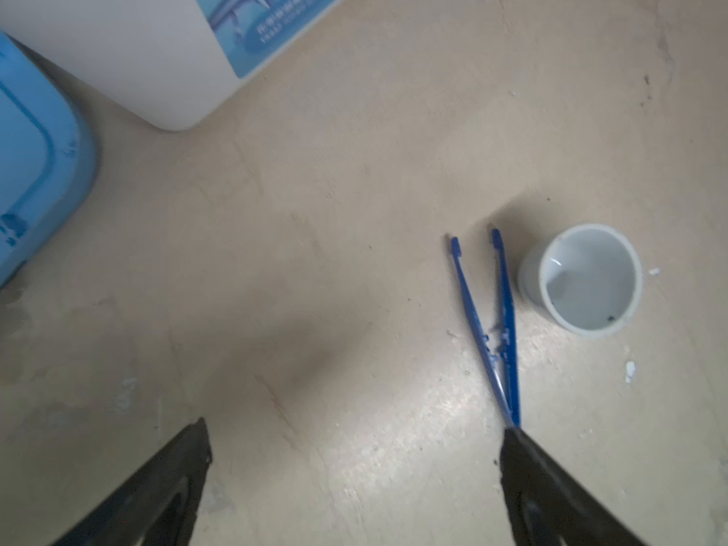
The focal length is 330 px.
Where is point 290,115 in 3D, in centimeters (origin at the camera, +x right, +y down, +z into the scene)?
(-4.1, -8.1, 17.7)

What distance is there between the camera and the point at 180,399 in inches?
6.78

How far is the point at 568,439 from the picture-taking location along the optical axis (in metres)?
0.18

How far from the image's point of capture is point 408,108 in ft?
0.59

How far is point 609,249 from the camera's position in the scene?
0.489 ft

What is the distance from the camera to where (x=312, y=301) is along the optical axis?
17.6cm

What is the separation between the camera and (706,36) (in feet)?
0.61

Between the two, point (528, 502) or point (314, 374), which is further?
point (314, 374)

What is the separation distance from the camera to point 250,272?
0.573 ft

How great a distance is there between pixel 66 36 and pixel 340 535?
0.22m

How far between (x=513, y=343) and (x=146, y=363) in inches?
7.51

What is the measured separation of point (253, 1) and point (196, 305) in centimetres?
13.5

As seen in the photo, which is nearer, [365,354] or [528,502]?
[528,502]

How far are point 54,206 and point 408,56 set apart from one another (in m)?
0.20

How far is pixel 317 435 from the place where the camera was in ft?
0.57

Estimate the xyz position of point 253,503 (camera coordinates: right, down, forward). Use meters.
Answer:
(-0.057, 0.111, 0.173)

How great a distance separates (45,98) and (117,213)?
70mm

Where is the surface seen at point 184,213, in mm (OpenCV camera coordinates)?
(-97, -30, 174)

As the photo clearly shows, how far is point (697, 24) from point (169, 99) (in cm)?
28.5

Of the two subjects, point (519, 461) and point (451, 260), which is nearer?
point (519, 461)

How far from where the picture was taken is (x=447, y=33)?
7.12 inches
